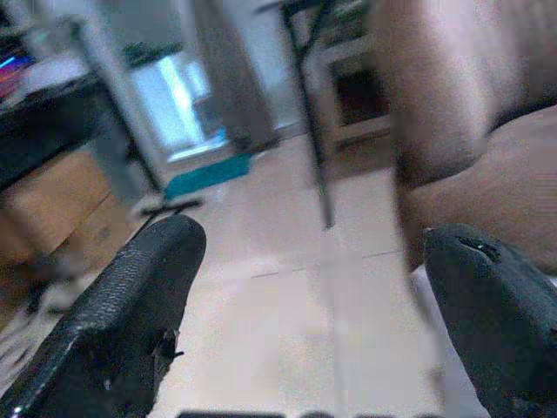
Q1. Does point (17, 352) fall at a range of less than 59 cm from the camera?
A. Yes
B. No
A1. B

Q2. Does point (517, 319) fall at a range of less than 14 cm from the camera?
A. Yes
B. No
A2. A

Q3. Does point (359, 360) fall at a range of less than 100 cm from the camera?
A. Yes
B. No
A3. A

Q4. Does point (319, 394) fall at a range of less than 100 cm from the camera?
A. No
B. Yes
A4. B

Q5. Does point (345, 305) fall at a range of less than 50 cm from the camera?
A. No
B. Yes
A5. A

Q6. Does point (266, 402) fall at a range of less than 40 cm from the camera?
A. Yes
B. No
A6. B

